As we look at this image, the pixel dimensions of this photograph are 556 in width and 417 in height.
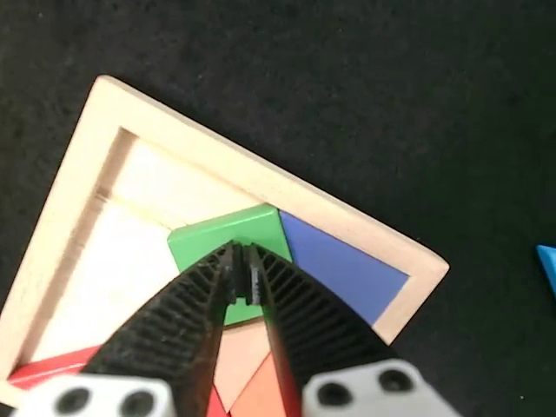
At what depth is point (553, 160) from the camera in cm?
12.5

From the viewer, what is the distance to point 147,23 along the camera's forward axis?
0.366 feet

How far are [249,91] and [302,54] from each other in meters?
0.019

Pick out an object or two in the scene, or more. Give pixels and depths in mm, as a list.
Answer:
- square wooden tray [347,218]: 123 mm
- red triangle [43,369]: 140 mm

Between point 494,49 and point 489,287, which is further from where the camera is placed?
point 489,287

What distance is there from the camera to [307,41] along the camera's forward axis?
114 mm

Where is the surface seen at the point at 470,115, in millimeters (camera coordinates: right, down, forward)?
(60, -27, 121)

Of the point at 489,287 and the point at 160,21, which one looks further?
the point at 489,287

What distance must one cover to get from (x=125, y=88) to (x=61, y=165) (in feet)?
0.113

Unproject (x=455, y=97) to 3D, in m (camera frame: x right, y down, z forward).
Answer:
(0.055, -0.031, 0.119)

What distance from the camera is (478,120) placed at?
12.1 cm

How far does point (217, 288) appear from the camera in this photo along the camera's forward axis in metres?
0.107

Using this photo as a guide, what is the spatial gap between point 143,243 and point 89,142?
0.120 feet

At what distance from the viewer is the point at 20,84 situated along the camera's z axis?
0.382 ft

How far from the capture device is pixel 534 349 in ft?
0.490

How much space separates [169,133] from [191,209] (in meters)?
0.026

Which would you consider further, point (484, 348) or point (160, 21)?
point (484, 348)

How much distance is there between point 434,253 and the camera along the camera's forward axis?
0.136 metres
